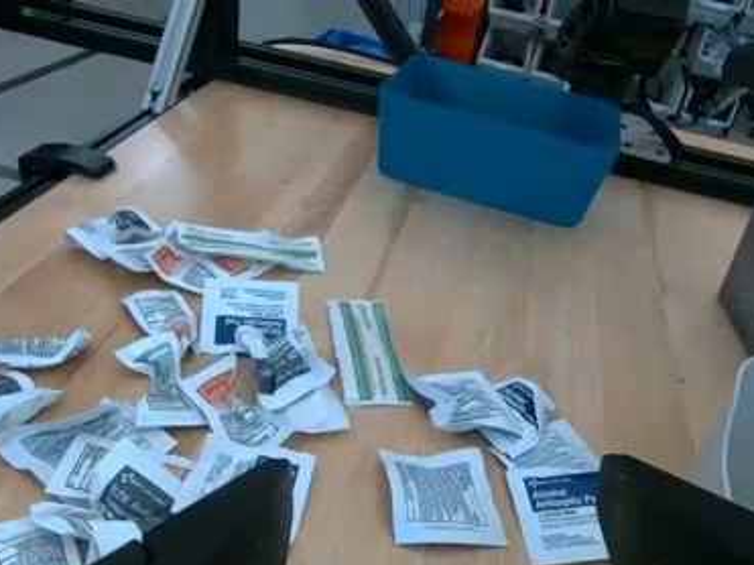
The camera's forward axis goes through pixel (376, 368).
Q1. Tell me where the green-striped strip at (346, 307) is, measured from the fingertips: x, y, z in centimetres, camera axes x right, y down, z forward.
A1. (-3.0, -5.3, 27.4)

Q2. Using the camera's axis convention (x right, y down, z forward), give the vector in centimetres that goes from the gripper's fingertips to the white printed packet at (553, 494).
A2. (6.8, 3.9, 18.7)

